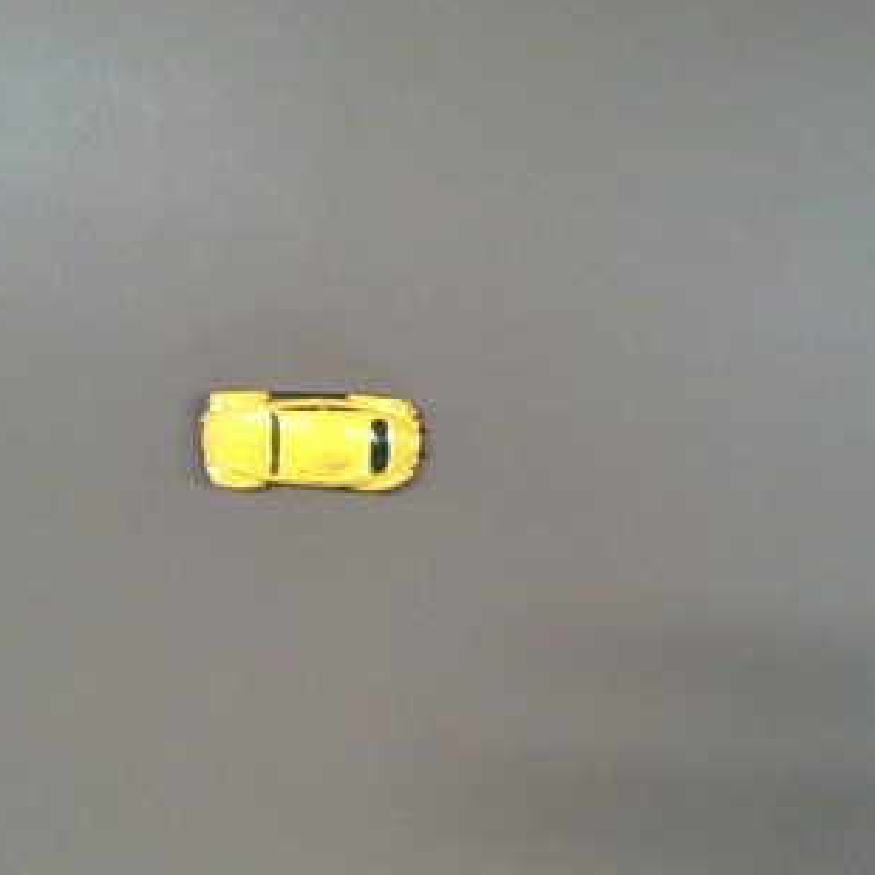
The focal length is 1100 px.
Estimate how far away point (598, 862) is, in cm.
59.0
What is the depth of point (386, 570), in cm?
56.5
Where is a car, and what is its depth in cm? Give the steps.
Location: (315, 443)
Opposite edges: (199, 438), (422, 443)
Size in the image = sqrt((422 - 199)^2 + (443 - 438)^2) = 223 px
True size: about 10.8 cm
Depth = focal length * true size / size in the image = 1100 * 10.8 / 223 = 53.3 cm
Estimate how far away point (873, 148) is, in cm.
51.9
